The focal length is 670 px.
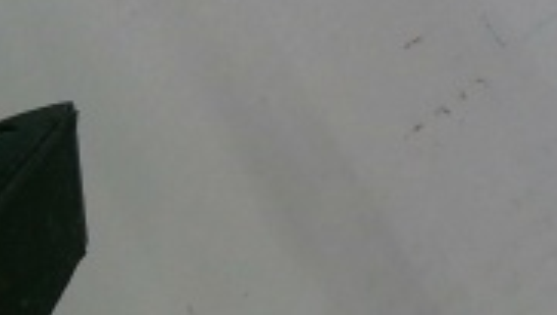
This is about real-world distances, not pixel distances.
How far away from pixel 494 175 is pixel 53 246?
0.189 meters

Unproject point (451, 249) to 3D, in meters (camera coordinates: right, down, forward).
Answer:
(0.062, 0.033, 0.242)

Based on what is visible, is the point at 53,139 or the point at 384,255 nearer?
the point at 53,139

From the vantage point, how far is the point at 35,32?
0.818 feet

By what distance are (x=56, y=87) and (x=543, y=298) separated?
0.634ft

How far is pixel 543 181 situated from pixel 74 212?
193 millimetres

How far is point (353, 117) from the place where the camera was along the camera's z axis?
0.245 meters

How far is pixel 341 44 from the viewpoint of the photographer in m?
0.247

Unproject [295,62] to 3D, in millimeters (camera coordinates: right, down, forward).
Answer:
(6, -36, 247)

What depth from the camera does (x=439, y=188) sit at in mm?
244

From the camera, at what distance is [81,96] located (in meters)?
0.248

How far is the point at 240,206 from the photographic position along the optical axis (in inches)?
9.61

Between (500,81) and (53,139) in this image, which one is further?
(500,81)

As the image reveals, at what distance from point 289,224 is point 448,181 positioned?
60 mm

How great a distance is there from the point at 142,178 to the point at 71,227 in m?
0.151

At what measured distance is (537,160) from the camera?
24.4 centimetres

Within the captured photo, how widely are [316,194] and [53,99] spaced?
104 mm

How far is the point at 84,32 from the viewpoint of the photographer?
24.9cm

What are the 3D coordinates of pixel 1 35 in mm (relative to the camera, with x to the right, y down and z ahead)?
(-105, -47, 250)

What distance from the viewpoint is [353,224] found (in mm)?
243
